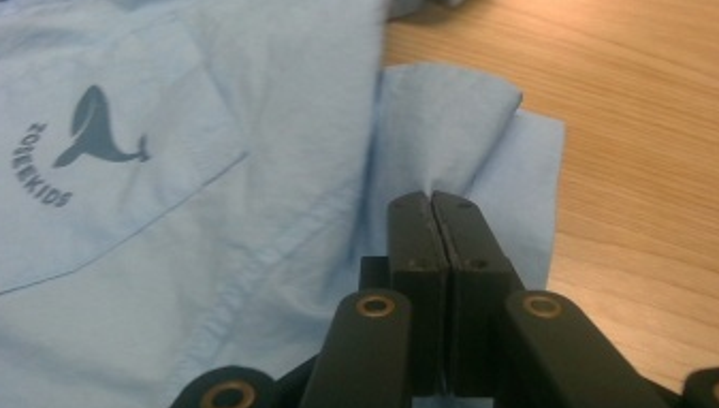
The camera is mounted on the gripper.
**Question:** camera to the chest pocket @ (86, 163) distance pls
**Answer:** 17.1 cm

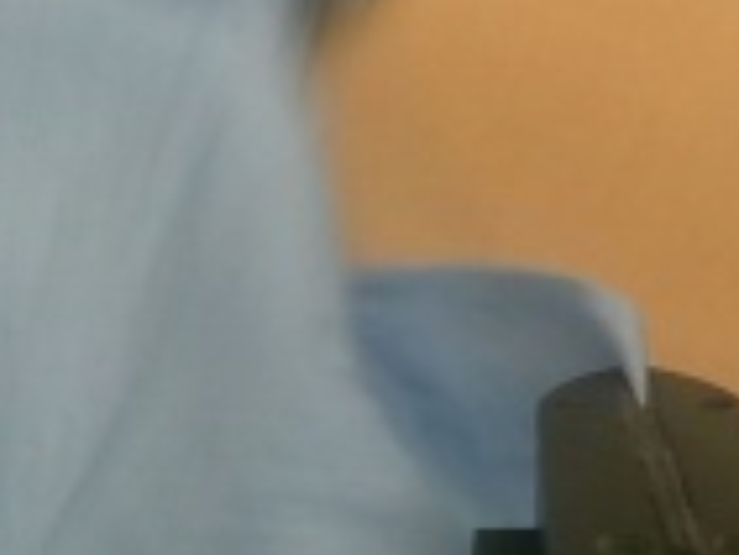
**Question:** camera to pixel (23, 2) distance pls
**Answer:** 21.3 cm

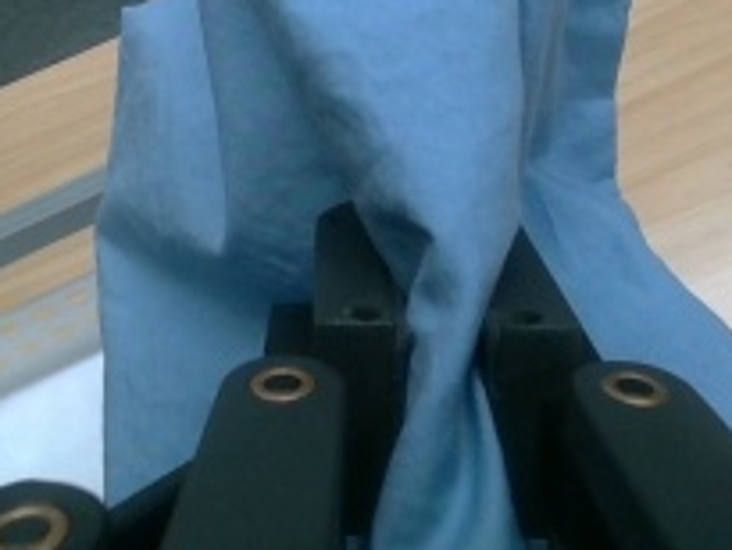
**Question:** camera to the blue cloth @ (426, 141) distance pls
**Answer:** 8.5 cm

